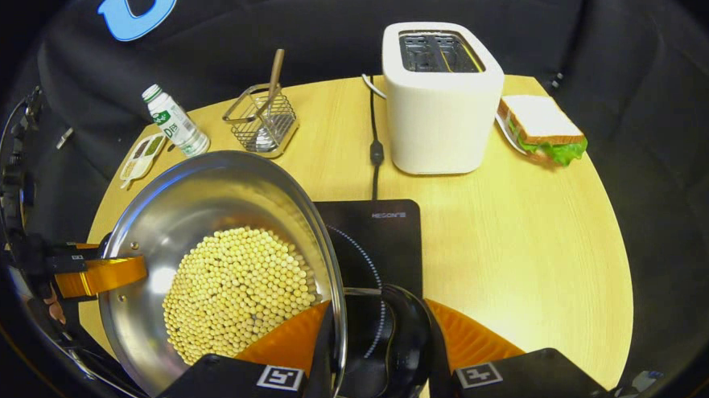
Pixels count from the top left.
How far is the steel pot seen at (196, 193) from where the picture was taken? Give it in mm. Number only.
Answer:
212
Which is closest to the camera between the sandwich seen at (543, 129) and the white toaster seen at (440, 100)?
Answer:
white toaster
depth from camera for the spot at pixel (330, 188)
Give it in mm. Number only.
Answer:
365
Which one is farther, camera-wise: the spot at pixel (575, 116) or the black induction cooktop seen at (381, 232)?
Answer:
spot at pixel (575, 116)
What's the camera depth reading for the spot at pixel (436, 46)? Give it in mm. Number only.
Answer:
237
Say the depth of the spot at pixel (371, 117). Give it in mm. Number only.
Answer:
427
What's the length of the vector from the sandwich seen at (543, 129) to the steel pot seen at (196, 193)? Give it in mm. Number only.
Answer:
413
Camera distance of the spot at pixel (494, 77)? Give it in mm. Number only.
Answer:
188
